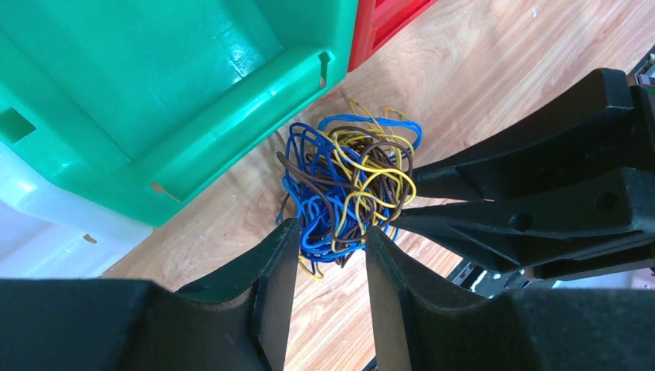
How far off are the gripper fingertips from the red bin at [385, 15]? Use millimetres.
110 mm, roughly.
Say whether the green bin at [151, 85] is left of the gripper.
yes
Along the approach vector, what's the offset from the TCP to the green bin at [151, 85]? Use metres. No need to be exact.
Something like 0.06 m.
